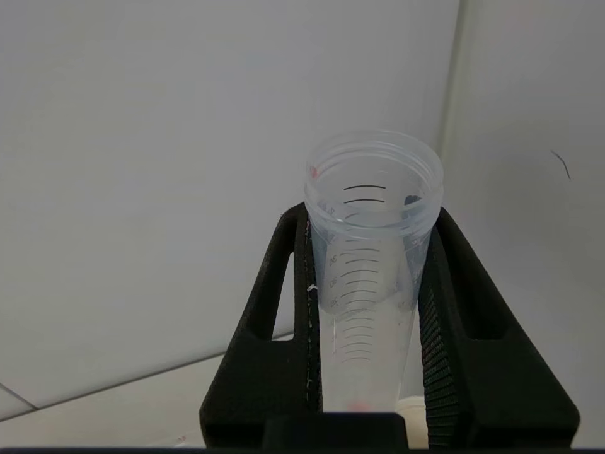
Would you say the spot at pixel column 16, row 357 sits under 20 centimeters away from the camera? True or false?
False.
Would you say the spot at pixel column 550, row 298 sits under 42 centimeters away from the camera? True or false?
True.
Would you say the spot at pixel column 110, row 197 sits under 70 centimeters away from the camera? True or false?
True.
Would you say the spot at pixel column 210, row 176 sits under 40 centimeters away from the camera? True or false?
True.
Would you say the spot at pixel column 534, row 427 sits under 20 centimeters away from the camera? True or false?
True.
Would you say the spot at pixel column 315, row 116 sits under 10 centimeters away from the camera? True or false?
False.
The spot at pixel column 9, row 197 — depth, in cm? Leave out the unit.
25.5
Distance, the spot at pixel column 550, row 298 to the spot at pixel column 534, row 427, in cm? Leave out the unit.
19.4
